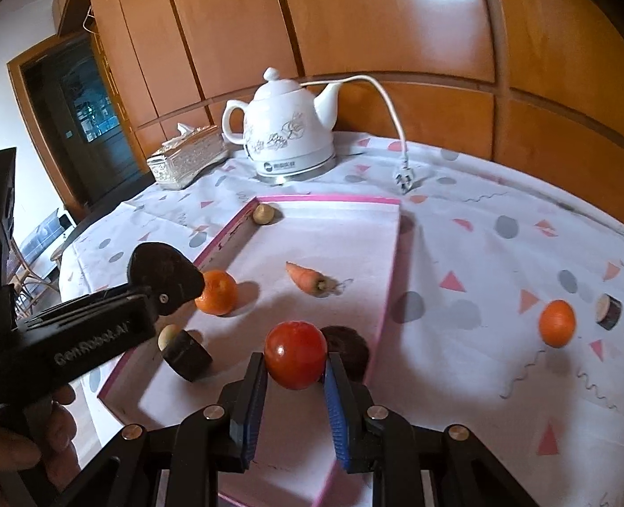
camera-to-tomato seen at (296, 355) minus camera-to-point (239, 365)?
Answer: roughly -3.3 in
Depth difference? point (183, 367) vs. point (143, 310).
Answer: roughly 3.1 in
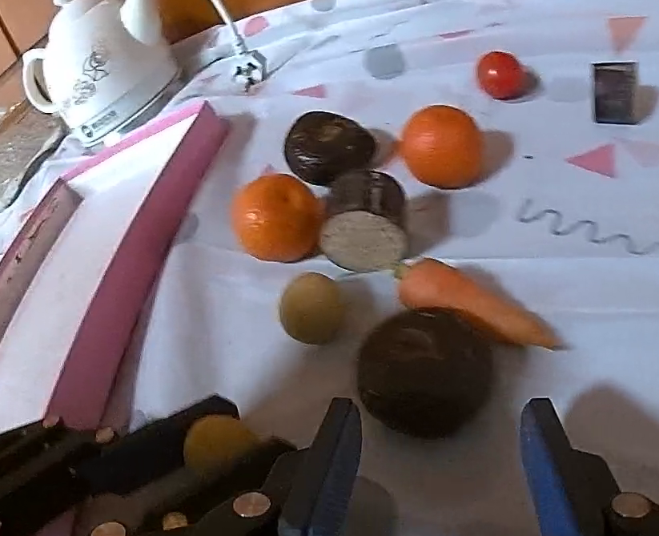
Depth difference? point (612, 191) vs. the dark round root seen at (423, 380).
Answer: roughly 1.9 in
